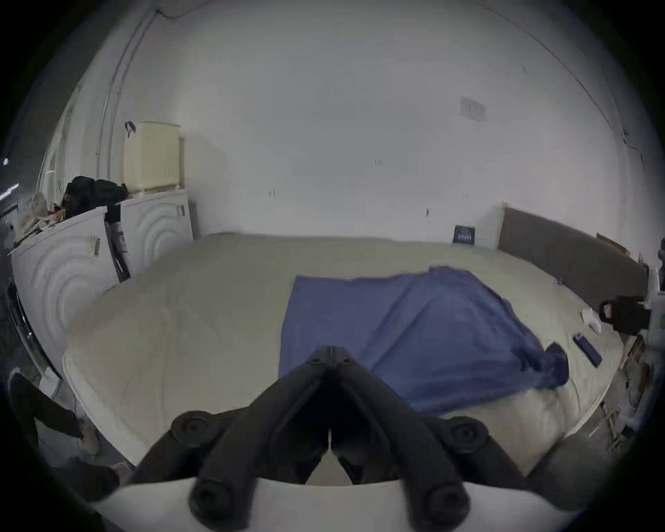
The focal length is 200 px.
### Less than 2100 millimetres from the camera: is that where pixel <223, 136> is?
yes

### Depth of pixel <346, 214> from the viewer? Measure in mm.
1166

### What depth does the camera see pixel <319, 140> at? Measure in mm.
1006

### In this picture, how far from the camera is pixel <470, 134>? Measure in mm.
893

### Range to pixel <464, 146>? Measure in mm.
934

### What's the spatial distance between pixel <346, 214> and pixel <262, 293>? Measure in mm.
803

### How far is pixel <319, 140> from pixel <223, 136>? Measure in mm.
671

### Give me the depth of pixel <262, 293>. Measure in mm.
520

